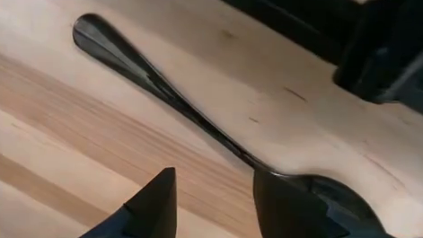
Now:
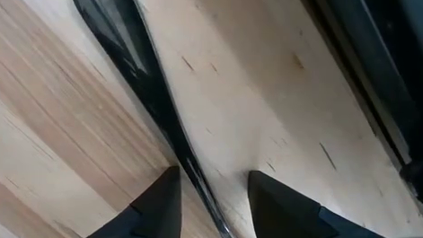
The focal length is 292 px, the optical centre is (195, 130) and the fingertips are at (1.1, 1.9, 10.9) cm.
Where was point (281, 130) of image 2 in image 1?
[249, 90]
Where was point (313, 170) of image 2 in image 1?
[289, 109]
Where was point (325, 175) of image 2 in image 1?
[300, 109]
